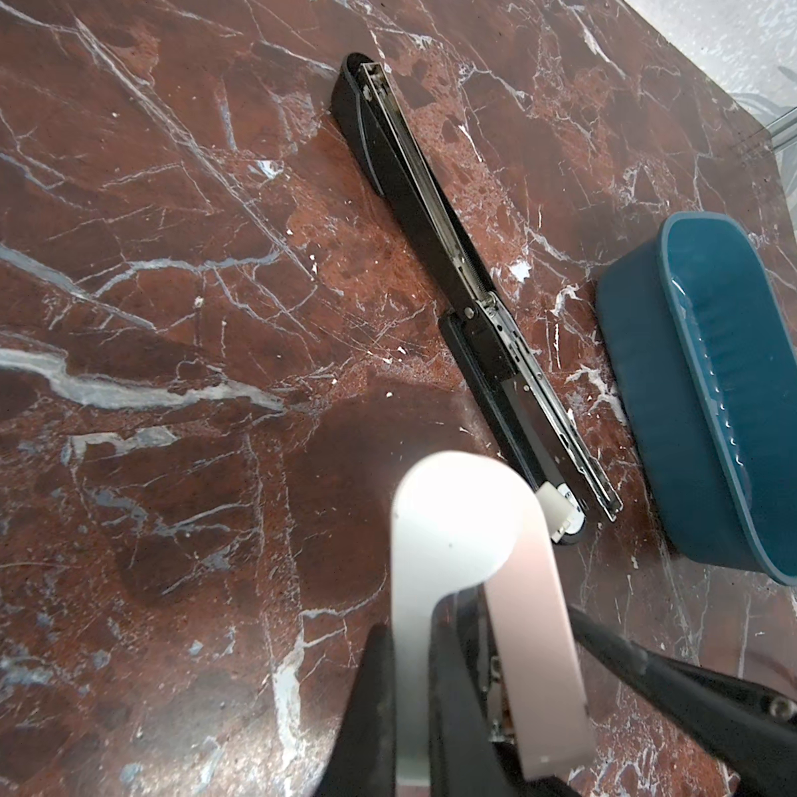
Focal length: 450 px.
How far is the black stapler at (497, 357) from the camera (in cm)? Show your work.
Actual span ≈ 27.2 cm
Endpoints: (341, 67), (586, 522)
Apparent span = sqrt((586 - 341)^2 + (522 - 67)^2) = 517 px
Depth = focal length * actual span / apparent span = 450 * 27.2 / 517 = 23.7 cm
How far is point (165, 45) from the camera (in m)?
0.215
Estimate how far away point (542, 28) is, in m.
0.400
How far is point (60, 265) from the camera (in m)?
0.174
